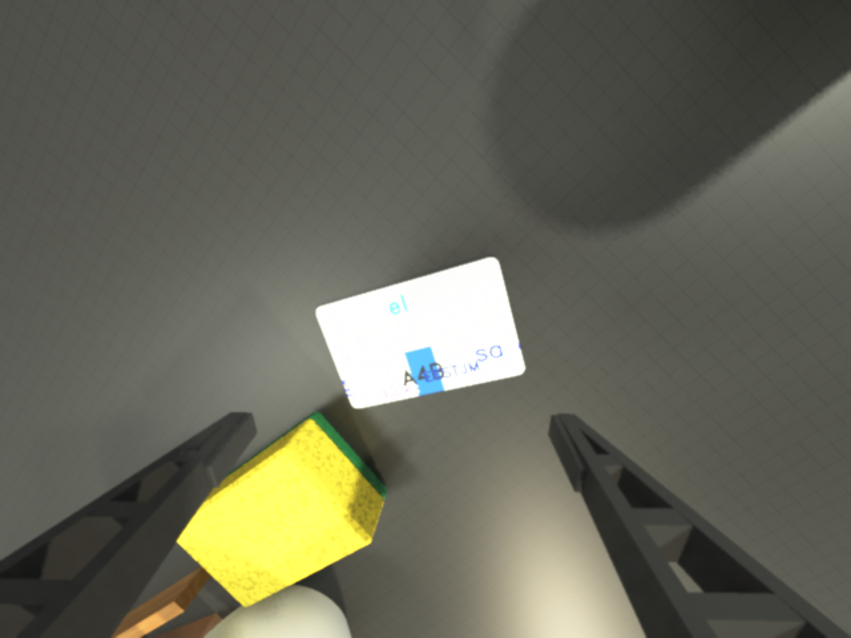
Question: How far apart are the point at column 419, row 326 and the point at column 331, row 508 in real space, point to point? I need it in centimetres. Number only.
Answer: 8.8

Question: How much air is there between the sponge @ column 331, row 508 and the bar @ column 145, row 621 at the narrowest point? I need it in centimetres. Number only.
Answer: 5.8

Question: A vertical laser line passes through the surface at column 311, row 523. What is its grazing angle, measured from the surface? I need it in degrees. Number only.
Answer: 90

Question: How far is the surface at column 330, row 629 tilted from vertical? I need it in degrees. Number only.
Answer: 28

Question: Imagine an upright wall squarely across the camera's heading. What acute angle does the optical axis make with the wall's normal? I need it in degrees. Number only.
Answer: 73

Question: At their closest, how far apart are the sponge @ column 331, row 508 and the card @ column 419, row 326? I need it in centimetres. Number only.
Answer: 1.7

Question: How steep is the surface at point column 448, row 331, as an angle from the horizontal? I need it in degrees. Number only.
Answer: 0

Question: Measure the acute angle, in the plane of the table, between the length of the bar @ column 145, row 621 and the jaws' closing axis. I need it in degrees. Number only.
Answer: 38

